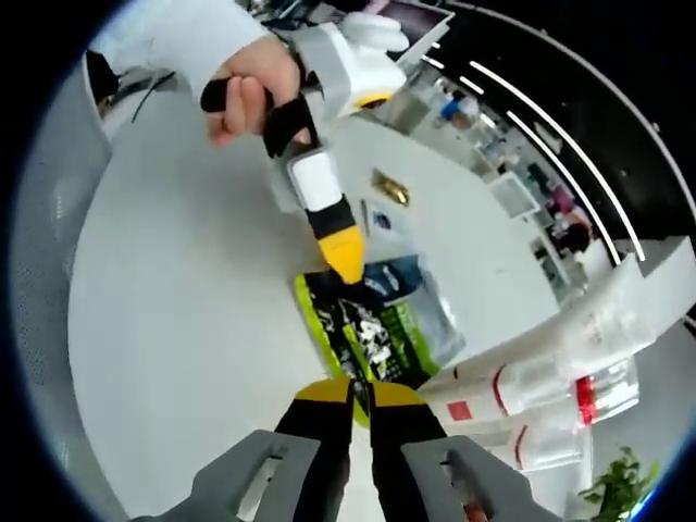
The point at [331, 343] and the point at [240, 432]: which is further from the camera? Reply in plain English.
The point at [331, 343] is deeper.

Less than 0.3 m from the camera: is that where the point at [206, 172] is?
Yep.

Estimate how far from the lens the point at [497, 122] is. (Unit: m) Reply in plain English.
It's roughly 2.944 m from the lens.

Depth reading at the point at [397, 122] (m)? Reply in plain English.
About 2.850 m from the camera.

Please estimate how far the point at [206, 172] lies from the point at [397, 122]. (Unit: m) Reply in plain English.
Estimated: 3.473 m.

